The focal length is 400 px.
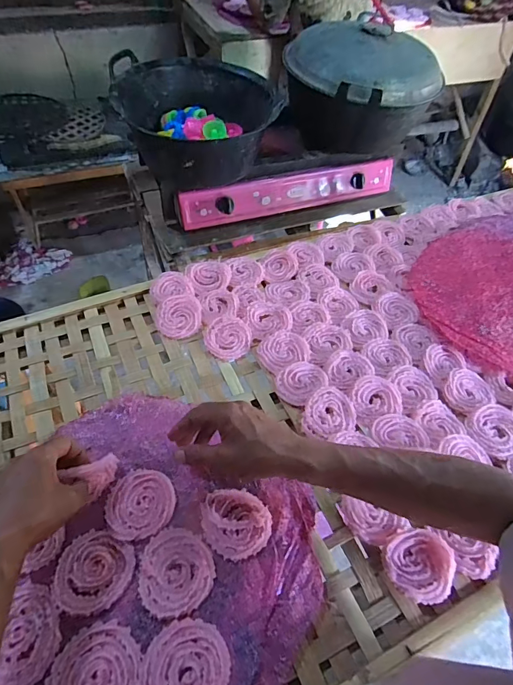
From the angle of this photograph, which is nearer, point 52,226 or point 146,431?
point 146,431

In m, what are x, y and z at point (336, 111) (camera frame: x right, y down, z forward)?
(0.202, -0.582, 1.006)

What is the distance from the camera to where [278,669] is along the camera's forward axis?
0.364 metres

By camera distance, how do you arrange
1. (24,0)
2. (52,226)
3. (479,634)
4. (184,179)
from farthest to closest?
(52,226)
(24,0)
(184,179)
(479,634)

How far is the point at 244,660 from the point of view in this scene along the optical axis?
0.364 m

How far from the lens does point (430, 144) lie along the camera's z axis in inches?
95.44

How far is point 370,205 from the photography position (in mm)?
1257

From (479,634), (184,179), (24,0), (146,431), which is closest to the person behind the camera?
(479,634)

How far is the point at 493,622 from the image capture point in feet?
1.274

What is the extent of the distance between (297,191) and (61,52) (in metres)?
1.314

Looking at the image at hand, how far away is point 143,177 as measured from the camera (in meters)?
1.199

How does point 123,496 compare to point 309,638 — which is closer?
point 309,638

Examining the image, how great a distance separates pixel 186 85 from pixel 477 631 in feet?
3.955

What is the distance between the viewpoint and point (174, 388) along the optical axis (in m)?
0.568

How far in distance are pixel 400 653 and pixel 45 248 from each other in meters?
2.020

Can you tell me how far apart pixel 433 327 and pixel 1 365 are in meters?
0.655

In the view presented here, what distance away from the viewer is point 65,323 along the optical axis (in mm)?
629

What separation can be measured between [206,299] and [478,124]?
2.078 metres

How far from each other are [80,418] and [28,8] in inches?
72.94

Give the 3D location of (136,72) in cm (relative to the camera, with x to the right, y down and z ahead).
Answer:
(-29.9, -67.2, 99.2)

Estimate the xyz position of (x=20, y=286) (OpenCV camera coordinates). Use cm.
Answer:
(-105.0, -24.6, 176.9)

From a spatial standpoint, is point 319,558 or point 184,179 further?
point 184,179

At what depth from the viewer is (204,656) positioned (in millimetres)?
363
